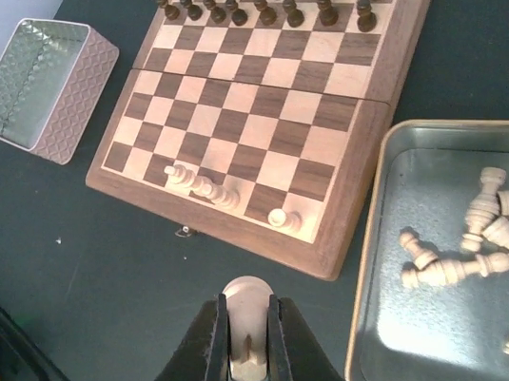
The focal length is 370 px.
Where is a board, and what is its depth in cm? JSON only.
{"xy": [276, 111], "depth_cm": 32.6}
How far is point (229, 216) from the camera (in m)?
0.320
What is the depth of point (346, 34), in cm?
31.5
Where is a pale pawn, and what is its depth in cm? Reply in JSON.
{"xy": [483, 209], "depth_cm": 24.2}
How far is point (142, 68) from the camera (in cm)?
41.9
